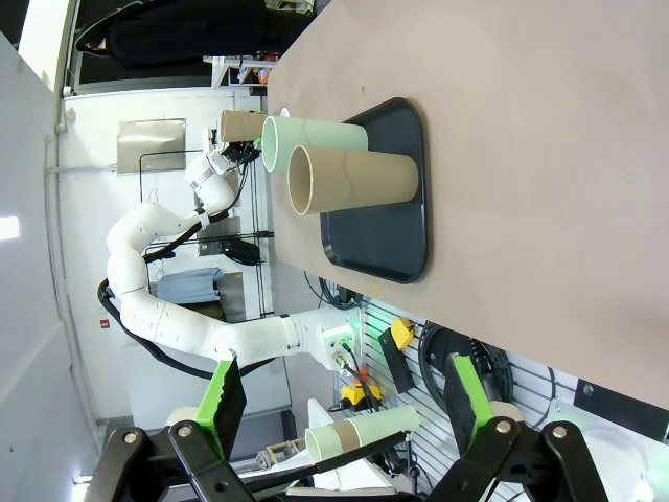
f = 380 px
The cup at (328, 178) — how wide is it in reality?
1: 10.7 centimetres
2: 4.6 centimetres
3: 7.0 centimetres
3

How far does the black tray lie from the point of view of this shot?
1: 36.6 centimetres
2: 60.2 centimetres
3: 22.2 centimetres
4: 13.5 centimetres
2

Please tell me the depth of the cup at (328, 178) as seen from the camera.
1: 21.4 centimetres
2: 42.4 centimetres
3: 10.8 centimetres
2

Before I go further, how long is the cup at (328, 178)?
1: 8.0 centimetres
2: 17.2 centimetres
2

